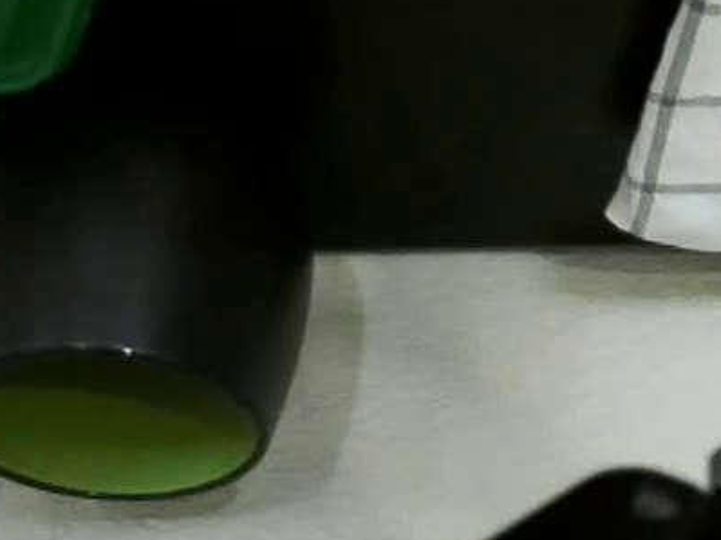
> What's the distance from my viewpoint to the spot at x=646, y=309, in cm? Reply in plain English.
The camera is separated from the spot at x=646, y=309 by 48.7 cm.
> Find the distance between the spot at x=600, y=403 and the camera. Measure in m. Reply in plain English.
The spot at x=600, y=403 is at a depth of 0.467 m.
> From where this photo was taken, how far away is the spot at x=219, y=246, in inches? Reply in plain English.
The spot at x=219, y=246 has a depth from the camera of 15.4 in.
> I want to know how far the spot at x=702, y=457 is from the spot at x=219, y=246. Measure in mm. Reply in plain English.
The Euclidean distance from the spot at x=702, y=457 to the spot at x=219, y=246 measures 184 mm.
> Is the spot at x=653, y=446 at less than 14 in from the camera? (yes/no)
No.
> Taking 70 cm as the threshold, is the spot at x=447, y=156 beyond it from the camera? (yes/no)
No.
